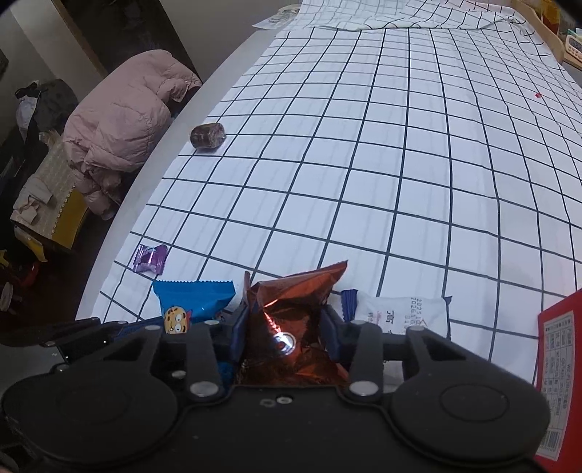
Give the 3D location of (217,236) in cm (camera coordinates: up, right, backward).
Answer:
(1.1, -6.1, -23.8)

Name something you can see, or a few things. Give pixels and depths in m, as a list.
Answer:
- pink puffer coat (120, 116): 0.652 m
- copper foil packet (291, 328): 0.126 m

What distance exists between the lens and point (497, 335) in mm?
141

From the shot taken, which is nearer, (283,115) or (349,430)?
(349,430)

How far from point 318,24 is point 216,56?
2.187 feet

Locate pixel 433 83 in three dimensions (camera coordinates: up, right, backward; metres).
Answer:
(0.221, 0.197, -0.273)

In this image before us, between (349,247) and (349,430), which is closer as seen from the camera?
(349,430)

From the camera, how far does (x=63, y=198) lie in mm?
1195

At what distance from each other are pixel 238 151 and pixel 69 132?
832mm

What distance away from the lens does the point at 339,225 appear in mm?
213

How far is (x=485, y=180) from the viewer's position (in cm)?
19.6

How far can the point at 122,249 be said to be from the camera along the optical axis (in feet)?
0.869

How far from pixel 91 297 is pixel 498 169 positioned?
0.452 meters

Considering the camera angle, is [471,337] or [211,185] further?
[211,185]

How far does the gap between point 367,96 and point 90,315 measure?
411 millimetres

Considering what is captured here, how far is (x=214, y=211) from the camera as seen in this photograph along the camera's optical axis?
0.831ft

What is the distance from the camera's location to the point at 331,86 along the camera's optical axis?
307 mm

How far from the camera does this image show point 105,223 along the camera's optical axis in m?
1.331
